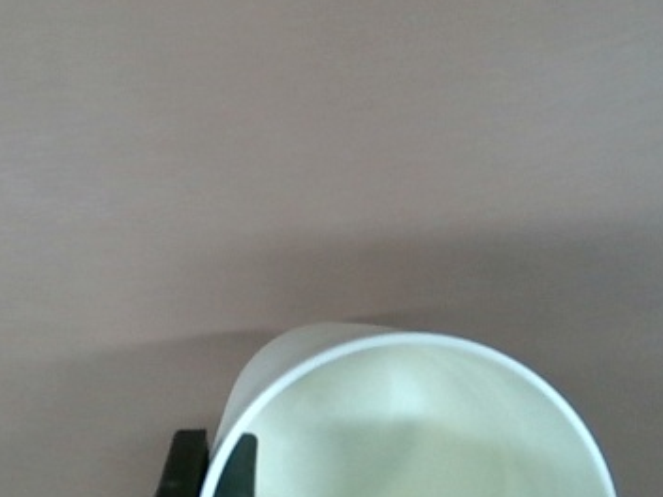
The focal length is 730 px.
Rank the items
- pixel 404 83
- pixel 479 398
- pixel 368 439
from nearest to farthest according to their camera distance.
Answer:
pixel 479 398 < pixel 368 439 < pixel 404 83

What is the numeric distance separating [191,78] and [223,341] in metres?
0.084

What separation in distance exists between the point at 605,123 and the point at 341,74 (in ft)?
0.283

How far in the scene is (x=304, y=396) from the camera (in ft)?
0.692

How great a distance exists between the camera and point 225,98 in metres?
0.227

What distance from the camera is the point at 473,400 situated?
0.195 m

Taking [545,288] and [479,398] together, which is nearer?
[479,398]

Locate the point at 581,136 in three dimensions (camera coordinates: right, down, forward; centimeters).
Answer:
(7.9, -3.6, 24.1)

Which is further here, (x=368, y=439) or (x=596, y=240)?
(x=596, y=240)

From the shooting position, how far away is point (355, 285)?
9.20 inches

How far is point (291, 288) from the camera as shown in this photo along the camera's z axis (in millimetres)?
231

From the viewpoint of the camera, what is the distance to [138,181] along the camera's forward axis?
22.4cm

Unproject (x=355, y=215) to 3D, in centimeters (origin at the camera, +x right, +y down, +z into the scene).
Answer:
(0.7, -1.1, 23.3)

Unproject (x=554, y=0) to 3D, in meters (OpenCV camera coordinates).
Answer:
(0.071, -0.080, 0.239)

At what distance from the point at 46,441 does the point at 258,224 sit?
9.6 centimetres

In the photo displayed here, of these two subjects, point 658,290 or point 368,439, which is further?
point 658,290

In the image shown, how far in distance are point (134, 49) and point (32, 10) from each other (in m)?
0.034

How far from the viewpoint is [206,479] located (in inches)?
5.22

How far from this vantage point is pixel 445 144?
23.6 centimetres

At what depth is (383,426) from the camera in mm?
213

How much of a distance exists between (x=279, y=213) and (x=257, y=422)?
65 mm

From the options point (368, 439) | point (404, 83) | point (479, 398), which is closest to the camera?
point (479, 398)

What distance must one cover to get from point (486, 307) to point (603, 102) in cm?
7.6
